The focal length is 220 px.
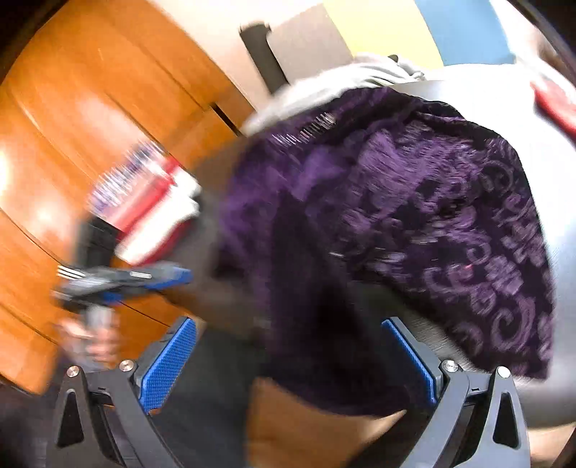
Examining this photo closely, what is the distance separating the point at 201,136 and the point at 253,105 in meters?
0.55

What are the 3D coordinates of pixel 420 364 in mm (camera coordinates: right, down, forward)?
(54, 47, 68)

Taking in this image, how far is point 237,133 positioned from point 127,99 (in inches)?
28.92

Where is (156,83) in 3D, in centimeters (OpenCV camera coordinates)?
(-70.3, -88.5, 79.2)

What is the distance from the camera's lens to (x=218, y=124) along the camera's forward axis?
1135 mm

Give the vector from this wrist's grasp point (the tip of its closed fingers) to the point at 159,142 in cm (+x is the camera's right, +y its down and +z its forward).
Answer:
(-63.9, -56.3, 75.9)

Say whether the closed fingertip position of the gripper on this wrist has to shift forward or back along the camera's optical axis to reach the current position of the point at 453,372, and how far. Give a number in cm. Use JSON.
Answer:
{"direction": "back", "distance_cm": 7.3}

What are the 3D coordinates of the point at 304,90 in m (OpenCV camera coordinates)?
(0.083, -0.698, 0.802)

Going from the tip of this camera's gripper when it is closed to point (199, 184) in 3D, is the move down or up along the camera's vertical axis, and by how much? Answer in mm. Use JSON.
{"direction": "up", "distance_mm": 250}

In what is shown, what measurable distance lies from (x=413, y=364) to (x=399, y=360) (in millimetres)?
15

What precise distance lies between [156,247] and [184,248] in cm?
7.3

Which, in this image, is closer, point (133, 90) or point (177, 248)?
point (177, 248)

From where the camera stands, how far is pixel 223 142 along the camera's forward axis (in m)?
1.17

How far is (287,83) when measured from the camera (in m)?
0.98

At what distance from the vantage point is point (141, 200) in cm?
42.2

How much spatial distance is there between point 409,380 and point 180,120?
4.296 ft

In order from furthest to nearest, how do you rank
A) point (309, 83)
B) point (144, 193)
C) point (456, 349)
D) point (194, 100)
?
1. point (194, 100)
2. point (309, 83)
3. point (144, 193)
4. point (456, 349)

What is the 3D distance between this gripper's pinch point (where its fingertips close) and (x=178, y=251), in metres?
0.43

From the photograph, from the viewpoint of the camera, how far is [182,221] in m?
0.51

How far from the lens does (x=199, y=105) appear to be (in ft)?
3.37

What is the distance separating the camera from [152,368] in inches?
2.58

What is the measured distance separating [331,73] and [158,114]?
0.88 metres

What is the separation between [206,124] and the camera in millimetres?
1075

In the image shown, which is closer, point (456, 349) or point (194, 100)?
point (456, 349)

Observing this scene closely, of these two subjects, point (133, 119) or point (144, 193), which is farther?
point (133, 119)

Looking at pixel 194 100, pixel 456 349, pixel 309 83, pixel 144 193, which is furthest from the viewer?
pixel 194 100

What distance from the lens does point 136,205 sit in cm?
41.4
